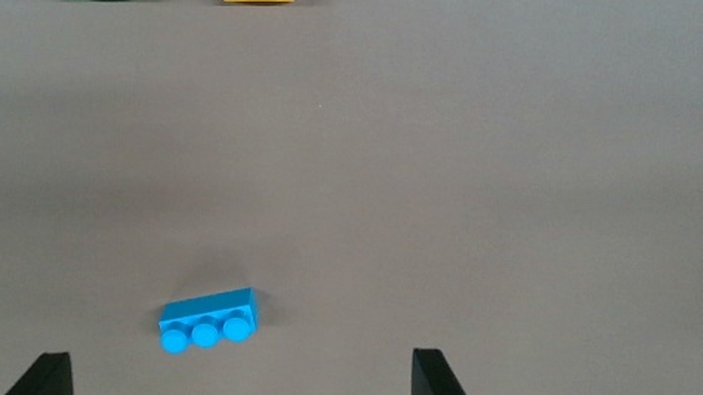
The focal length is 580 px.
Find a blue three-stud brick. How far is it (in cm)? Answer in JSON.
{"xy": [207, 321], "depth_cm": 56.7}
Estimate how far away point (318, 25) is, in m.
0.541
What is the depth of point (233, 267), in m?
0.600
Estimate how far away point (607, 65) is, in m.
0.551
